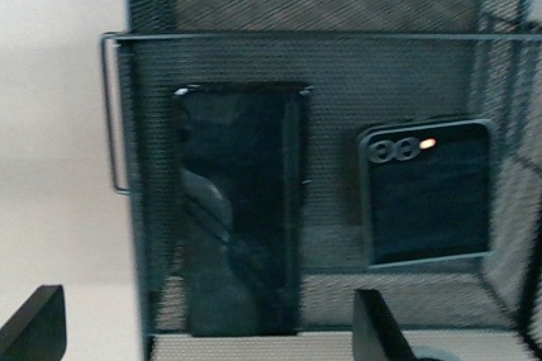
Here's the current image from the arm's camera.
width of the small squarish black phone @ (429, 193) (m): 0.071
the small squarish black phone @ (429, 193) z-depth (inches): 10.5
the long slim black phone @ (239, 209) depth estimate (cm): 27.5
